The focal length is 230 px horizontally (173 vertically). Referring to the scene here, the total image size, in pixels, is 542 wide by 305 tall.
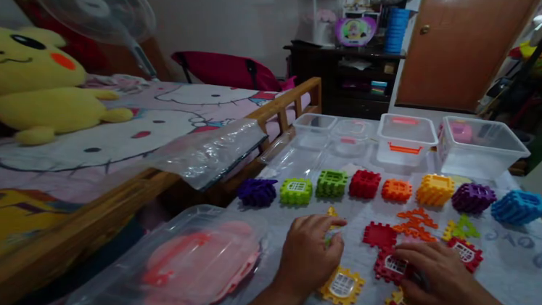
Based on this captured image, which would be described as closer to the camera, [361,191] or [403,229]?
[403,229]

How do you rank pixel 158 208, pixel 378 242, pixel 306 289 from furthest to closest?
pixel 158 208 > pixel 378 242 > pixel 306 289

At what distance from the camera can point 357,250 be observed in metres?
0.332

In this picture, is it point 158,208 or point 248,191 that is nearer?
point 248,191

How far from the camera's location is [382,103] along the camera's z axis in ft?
5.745

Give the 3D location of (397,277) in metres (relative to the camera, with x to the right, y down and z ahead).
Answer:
(0.171, 0.236, 0.275)

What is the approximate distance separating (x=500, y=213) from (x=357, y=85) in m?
1.761

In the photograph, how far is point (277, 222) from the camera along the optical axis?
0.412 m

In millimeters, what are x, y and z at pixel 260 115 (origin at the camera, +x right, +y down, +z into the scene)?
(-21, -136, 682)

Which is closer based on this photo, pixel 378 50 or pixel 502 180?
pixel 502 180

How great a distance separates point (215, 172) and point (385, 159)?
1.293 ft

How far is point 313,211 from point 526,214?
1.254 feet

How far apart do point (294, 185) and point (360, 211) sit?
0.142 meters

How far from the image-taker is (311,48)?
180.5 centimetres

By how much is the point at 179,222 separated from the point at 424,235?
405mm

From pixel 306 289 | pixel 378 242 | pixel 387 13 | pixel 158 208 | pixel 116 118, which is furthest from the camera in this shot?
pixel 387 13

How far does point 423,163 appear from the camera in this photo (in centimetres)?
49.8

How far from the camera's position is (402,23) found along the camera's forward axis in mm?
1393

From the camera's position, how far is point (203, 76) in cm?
145.6

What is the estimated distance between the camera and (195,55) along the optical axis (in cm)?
142.4

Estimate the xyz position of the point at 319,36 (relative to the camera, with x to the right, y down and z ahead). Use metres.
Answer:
(0.385, -1.246, 1.821)

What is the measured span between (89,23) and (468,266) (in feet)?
6.406

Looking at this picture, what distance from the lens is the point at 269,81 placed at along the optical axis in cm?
136.4
